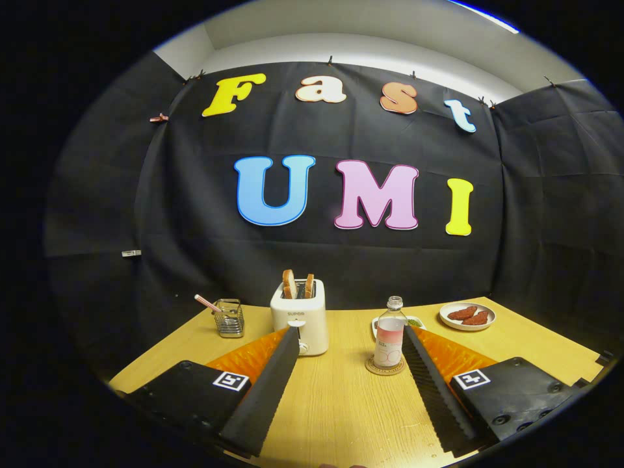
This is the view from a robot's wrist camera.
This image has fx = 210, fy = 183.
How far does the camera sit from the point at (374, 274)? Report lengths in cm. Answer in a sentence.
Measured from the camera, the point at (374, 274) is 81.1 cm away.

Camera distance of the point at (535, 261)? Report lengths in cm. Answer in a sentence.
In this image, the depth of the point at (535, 261) is roughly 63.0 cm.

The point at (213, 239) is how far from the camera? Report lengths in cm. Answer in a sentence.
The point at (213, 239) appears at a camera distance of 77.7 cm.

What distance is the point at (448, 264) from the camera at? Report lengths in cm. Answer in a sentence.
The point at (448, 264) sits 83.4 cm from the camera.

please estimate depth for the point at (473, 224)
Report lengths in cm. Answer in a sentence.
The distance from the camera to the point at (473, 224) is 84.0 cm.

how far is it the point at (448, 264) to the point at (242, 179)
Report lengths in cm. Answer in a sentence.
The point at (448, 264) and the point at (242, 179) are 99.3 cm apart.

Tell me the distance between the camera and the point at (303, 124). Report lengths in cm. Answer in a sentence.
From the viewpoint of this photo, the point at (303, 124) is 79.3 cm away.

